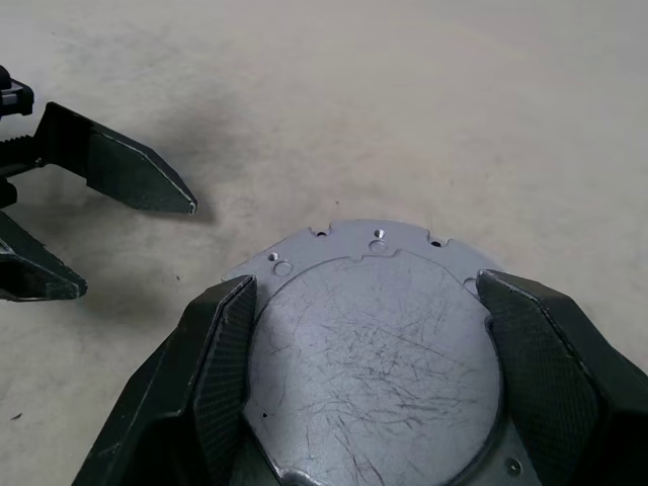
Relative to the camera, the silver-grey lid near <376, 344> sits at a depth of 92 millimetres.
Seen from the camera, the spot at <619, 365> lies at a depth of 61 millimetres.
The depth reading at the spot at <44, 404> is 120 millimetres.
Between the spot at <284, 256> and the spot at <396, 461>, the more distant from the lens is the spot at <284, 256>.
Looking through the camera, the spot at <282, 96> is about 241 millimetres away.
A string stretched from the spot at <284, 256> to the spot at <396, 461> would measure 57 millimetres.
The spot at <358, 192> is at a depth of 185 millimetres.
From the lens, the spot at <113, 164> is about 164 millimetres away.
